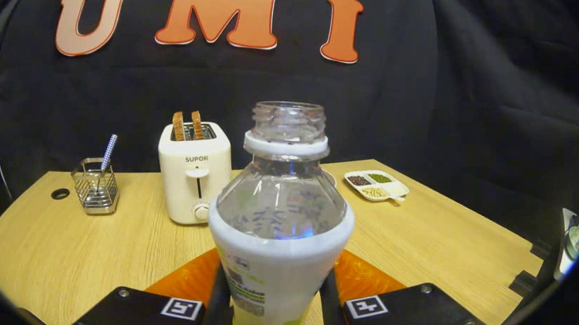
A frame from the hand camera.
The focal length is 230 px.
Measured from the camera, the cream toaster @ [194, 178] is 29.0 cm away.
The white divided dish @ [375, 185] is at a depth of 56.0 cm.
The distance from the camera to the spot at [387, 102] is 81.4 cm.
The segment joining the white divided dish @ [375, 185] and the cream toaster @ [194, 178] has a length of 44.0 cm.
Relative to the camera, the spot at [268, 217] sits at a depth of 7.8 cm.
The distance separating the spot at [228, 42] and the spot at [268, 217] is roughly 59.6 cm.
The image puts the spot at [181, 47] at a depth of 47.4 cm.
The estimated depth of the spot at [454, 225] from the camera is 38.5 cm.
